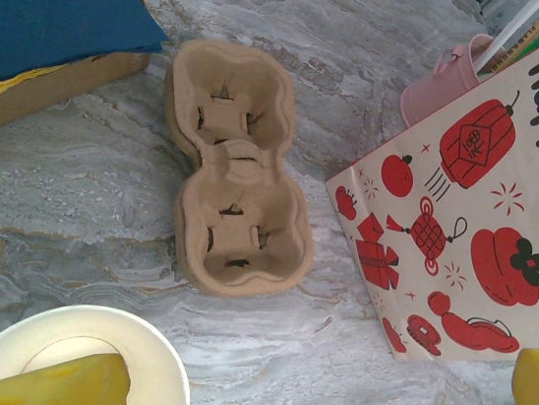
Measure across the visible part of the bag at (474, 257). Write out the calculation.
Physical span ≈ 19.5 cm
Endpoints: (474, 88), (474, 359)
Apparent span = 359 − 88 = 271 px
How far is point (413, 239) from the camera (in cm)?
31.0
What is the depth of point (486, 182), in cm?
24.3
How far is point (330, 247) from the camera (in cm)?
41.0
